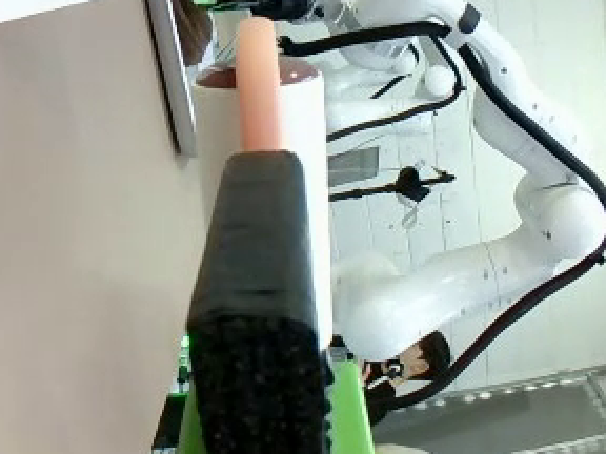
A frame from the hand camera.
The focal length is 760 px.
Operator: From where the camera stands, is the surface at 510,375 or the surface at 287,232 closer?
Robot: The surface at 287,232
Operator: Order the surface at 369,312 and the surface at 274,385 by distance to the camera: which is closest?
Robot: The surface at 274,385
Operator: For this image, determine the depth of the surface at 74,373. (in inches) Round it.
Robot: 18 inches
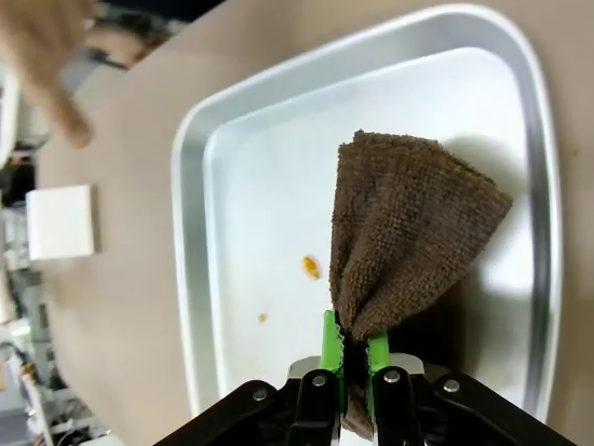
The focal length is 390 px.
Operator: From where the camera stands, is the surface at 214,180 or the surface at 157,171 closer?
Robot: The surface at 214,180
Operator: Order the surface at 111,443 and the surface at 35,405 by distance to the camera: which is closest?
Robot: The surface at 111,443
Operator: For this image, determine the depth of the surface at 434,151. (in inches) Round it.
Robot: 5 inches
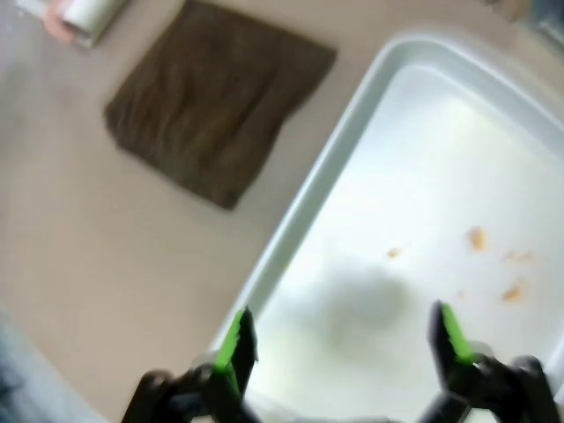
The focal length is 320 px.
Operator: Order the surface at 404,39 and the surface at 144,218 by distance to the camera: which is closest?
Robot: The surface at 404,39
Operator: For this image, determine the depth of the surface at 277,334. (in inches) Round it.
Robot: 9 inches
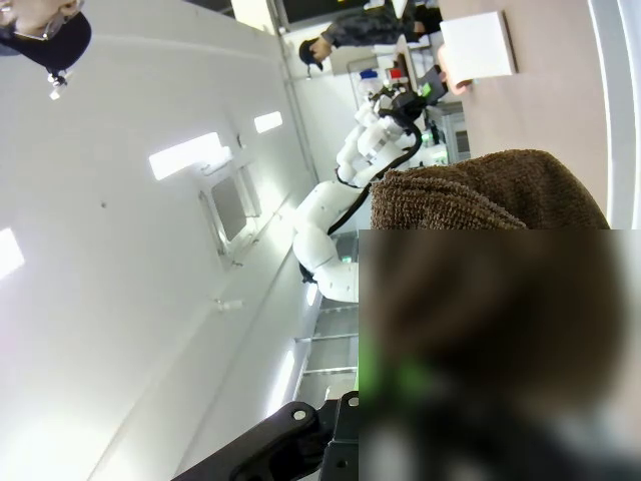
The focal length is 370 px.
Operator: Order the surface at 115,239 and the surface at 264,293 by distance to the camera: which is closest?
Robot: The surface at 115,239
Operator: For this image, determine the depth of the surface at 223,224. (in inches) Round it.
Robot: 120 inches
